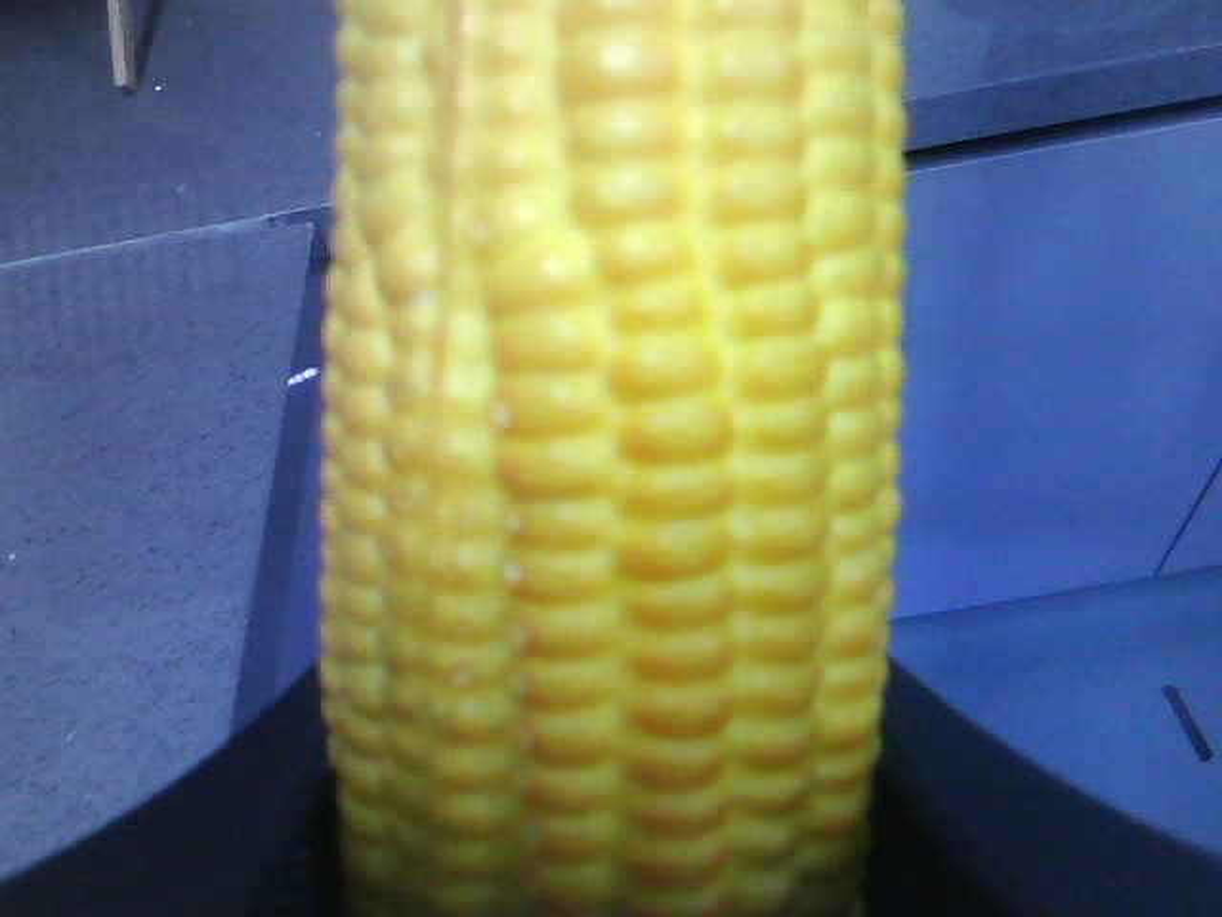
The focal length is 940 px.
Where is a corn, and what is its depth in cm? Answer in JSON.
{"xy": [611, 497], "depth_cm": 7.2}
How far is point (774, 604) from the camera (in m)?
0.075
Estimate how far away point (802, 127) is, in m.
0.072
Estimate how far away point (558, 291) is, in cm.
7.0
